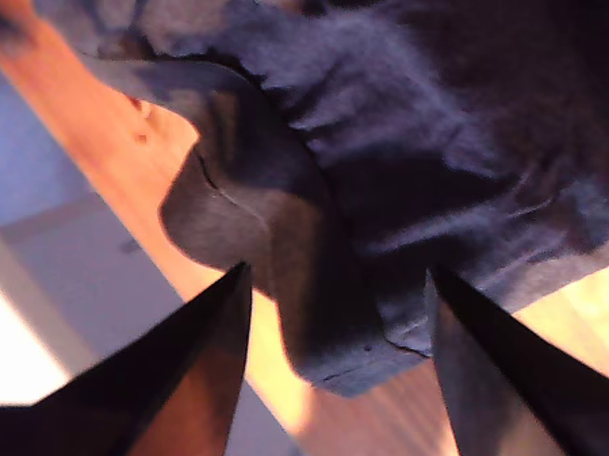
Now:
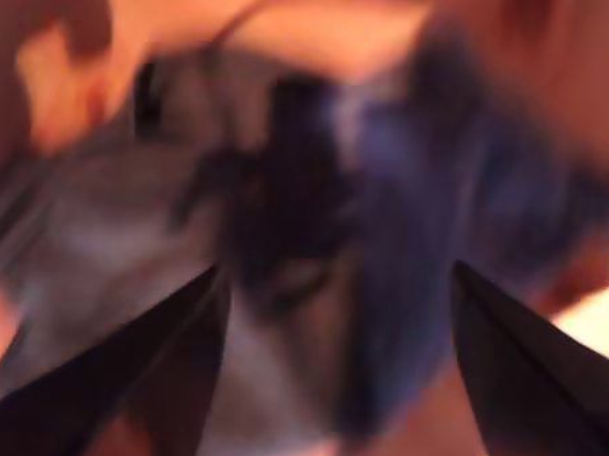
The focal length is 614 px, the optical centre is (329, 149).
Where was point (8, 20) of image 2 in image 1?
out of view
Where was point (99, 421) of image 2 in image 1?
on the gripper
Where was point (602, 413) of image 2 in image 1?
on the gripper
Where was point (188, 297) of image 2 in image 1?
on the gripper
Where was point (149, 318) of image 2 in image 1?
on the gripper
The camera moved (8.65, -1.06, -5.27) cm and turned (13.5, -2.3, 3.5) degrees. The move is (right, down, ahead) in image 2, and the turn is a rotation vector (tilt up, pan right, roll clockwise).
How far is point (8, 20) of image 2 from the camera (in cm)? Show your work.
Same point in image 1: out of view, so can't triangulate
Depth ≈ 29.7 cm
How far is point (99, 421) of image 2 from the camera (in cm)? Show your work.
Same point in image 1: it moves with the camera, so can't triangulate
Depth ≈ 7.4 cm
